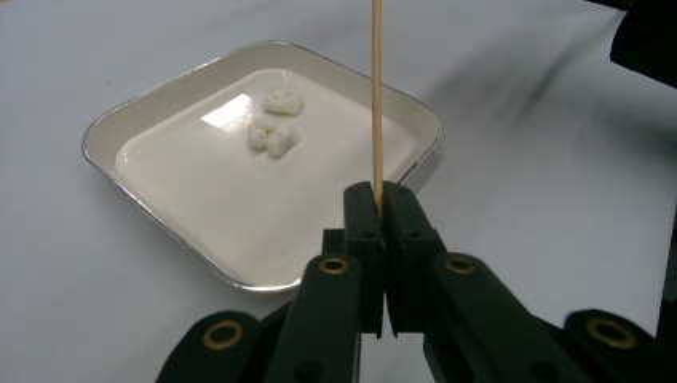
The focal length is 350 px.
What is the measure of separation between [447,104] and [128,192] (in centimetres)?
20.2

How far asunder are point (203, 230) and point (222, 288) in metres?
0.031

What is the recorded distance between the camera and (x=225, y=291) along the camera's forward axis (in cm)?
14.6

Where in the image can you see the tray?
(144, 205)

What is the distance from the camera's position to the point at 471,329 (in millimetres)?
50

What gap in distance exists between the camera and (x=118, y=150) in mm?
189

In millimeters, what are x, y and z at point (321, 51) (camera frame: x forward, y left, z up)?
(278, 14, 113)

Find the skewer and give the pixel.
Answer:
(377, 102)

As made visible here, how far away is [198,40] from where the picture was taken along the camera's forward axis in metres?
0.278

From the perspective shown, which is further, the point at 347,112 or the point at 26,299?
the point at 347,112

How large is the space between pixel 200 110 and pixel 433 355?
0.201m

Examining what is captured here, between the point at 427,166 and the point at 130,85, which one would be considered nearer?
the point at 427,166

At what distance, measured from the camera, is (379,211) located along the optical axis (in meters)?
0.088

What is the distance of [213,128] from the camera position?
20.8cm

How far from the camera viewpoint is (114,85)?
0.766 ft

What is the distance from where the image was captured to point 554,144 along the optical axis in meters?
0.220

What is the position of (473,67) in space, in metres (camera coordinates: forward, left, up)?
(0.276, -0.108, 0.099)

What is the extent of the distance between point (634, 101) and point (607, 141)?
65 mm
